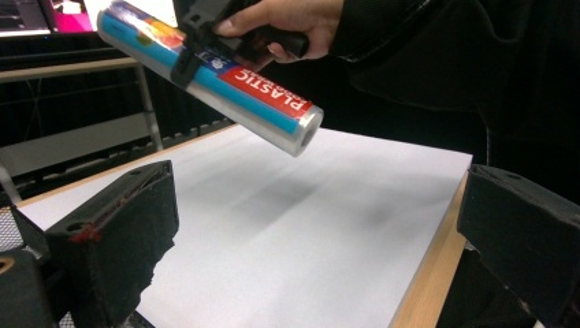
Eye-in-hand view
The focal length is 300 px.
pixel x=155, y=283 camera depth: 29 cm
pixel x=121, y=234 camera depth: 7 cm
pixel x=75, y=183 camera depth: 50 cm
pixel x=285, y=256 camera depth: 32 cm
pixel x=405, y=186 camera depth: 44 cm
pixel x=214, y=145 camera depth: 63 cm
